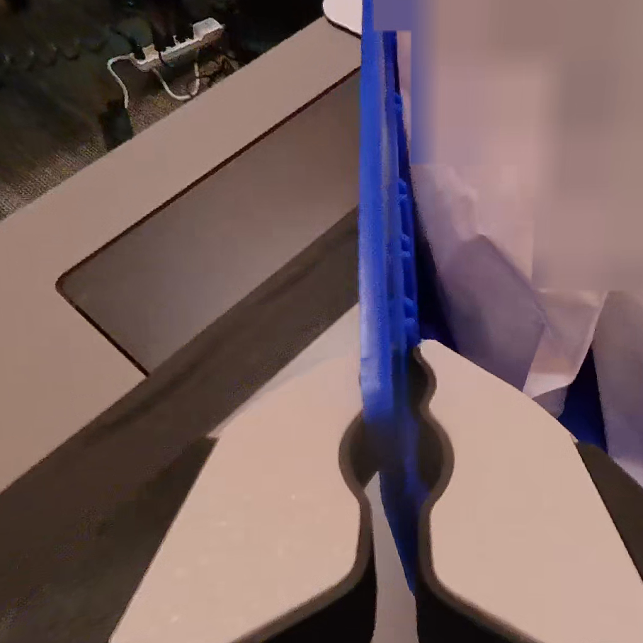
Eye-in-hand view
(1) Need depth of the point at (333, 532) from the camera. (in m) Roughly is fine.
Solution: About 0.08 m
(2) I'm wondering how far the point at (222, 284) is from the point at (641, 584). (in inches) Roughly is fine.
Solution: About 11 in
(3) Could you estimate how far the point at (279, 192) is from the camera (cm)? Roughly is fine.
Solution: About 35 cm
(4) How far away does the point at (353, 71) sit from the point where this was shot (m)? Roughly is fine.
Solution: About 0.41 m
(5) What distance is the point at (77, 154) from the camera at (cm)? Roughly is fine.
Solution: About 158 cm
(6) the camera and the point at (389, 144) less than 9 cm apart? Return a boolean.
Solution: False
